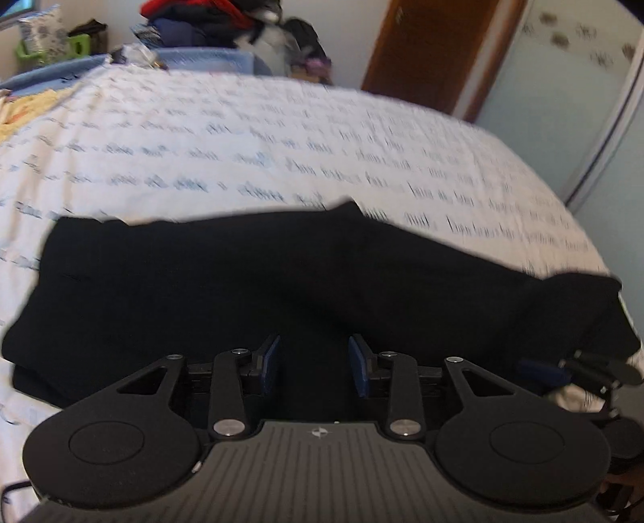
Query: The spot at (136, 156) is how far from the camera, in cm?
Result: 31.2 centimetres
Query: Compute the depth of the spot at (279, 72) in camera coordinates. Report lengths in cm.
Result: 160.8 centimetres
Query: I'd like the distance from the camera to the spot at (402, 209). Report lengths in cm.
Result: 34.9 centimetres
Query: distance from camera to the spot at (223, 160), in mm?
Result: 338 millimetres
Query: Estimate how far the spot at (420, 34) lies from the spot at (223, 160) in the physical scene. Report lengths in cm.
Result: 248.2 centimetres
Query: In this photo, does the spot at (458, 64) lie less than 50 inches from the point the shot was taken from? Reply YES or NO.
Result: NO
